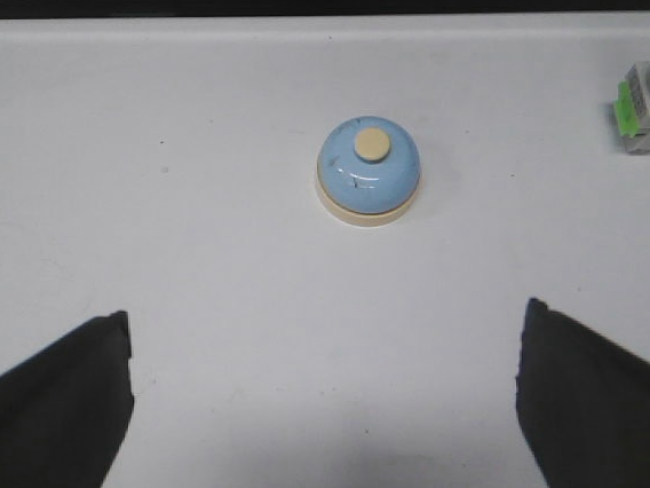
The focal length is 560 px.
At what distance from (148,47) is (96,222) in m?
0.129

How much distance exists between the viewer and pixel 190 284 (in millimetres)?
320

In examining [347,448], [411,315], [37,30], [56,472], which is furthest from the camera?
[37,30]

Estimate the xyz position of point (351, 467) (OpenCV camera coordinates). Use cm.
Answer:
(1.4, 11.2, 28.9)

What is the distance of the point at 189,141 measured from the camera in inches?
13.83

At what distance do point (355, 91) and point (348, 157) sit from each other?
8.0 cm

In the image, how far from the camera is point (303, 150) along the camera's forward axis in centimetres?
35.2

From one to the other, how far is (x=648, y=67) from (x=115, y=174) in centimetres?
31.8

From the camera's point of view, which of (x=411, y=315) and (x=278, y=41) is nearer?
(x=411, y=315)

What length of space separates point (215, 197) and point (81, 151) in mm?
89

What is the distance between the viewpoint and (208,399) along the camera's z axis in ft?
0.980

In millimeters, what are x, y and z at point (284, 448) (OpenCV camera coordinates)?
(-21, 104, 291)

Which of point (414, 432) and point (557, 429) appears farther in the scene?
point (414, 432)

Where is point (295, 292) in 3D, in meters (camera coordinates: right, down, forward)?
(-0.017, 0.028, 0.320)

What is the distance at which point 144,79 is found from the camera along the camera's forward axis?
0.366 meters

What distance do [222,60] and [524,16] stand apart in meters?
0.213

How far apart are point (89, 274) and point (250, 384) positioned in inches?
4.36

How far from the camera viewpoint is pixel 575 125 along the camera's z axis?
36.0cm

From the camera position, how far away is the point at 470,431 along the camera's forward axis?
0.297 metres

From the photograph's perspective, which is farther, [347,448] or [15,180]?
[15,180]

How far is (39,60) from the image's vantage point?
36.9cm

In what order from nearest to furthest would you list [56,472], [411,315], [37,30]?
1. [56,472]
2. [411,315]
3. [37,30]

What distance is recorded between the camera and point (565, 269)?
327 mm
